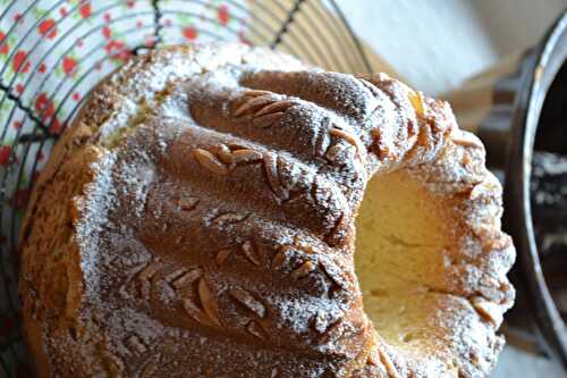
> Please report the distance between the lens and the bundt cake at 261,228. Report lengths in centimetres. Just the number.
37.0
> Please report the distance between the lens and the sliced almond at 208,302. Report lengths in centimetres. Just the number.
36.6
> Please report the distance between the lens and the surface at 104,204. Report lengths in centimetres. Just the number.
37.8
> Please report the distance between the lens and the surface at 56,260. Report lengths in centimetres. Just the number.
37.6
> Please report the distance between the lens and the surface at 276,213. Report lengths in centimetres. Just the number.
37.4
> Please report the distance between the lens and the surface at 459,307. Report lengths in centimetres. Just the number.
42.7
